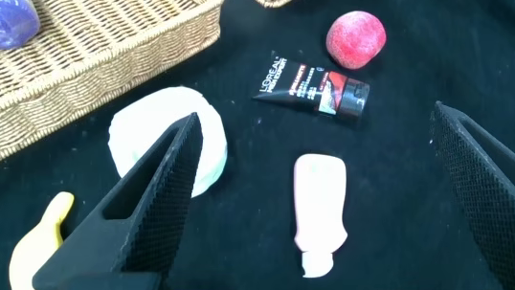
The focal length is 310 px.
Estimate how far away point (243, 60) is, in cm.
37.5
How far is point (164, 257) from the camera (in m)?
0.085
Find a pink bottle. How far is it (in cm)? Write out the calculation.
Position in the image: (320, 208)
Opposite edges: (319, 154), (321, 275)
Size in the image = √((321 - 319)² + (275 - 154)²) = 121 px
Actual size ≈ 11.4 cm
Depth = focal length · actual size / size in the image = 310 · 11.4 / 121 = 29.2 cm
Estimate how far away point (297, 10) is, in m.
0.434
